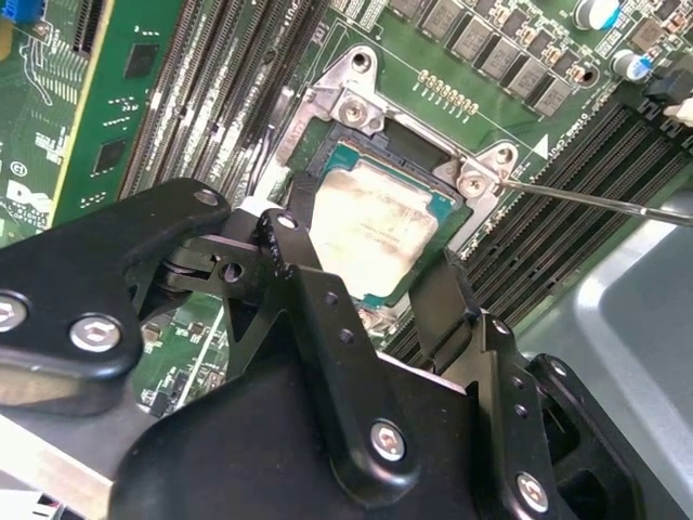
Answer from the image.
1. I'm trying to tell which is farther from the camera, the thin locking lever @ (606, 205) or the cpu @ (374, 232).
I think the cpu.
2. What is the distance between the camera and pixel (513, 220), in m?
0.153 meters.
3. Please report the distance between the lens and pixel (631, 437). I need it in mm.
Roughly 131 millimeters.
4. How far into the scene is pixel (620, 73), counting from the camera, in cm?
Roughly 12.5 centimeters.
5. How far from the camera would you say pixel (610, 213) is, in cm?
The depth is 15.3 centimeters.
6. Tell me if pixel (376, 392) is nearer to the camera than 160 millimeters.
yes
